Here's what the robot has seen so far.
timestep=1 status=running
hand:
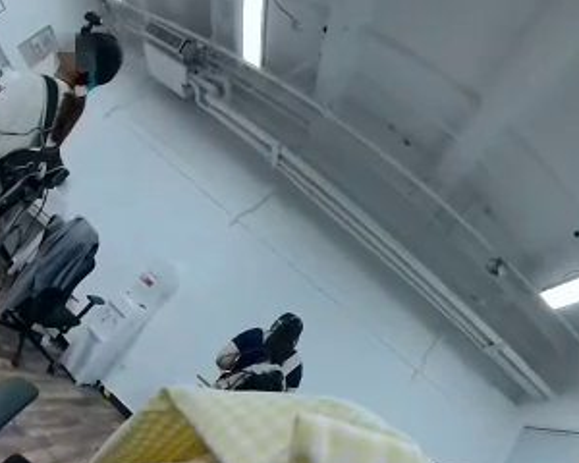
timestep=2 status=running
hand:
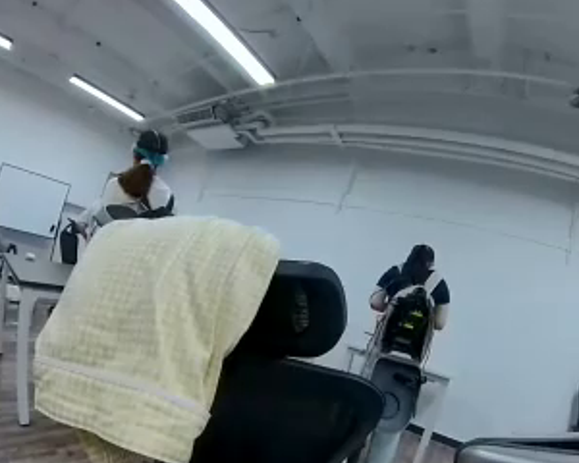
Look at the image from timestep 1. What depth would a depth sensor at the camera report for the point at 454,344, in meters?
Around 2.58 metres.
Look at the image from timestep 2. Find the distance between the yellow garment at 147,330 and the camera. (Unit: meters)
Around 0.18 metres.
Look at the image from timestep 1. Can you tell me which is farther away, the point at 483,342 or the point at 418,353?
The point at 418,353.
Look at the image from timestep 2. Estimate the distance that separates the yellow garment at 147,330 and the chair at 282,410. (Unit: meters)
Around 0.27 metres.
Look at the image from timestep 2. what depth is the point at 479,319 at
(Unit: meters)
Around 2.10 metres.
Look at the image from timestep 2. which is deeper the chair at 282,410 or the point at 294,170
The point at 294,170.
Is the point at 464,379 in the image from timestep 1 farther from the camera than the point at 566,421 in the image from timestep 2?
Yes.
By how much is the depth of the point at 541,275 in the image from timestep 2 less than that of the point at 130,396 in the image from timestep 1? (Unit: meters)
0.37 metres.
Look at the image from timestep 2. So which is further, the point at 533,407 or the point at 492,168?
The point at 492,168.
